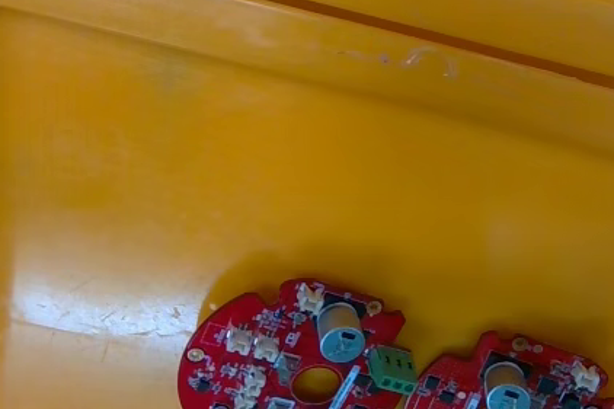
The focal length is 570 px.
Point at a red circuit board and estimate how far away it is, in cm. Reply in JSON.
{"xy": [207, 371], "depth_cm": 21.8}
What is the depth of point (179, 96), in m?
0.196
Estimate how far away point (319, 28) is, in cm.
12.5
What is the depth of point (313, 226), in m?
0.212
